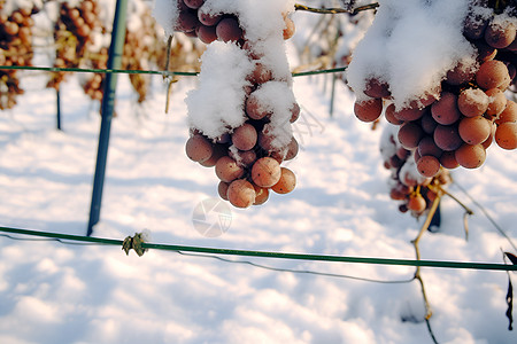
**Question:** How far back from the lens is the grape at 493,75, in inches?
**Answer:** 8.1 inches

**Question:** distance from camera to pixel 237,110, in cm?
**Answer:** 22.3 centimeters

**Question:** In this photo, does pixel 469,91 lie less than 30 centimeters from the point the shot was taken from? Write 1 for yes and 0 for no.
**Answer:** 1

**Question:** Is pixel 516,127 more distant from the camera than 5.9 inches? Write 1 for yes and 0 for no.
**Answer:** 1

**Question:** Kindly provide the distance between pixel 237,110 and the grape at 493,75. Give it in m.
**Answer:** 0.118 meters

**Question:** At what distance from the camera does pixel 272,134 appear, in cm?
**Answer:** 22.6 centimeters

